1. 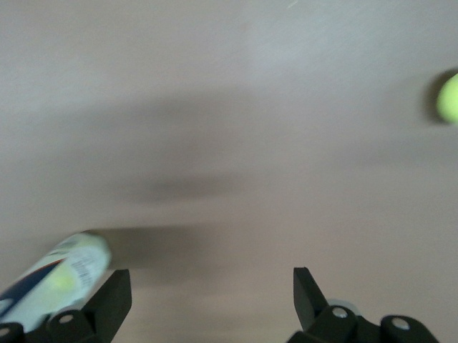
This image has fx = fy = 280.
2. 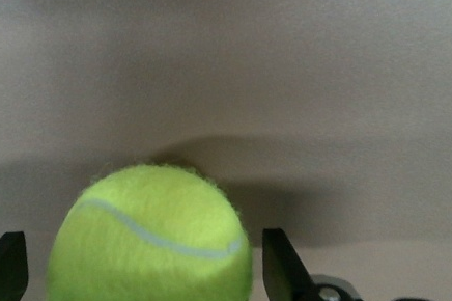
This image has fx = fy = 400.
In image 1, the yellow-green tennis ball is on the right.
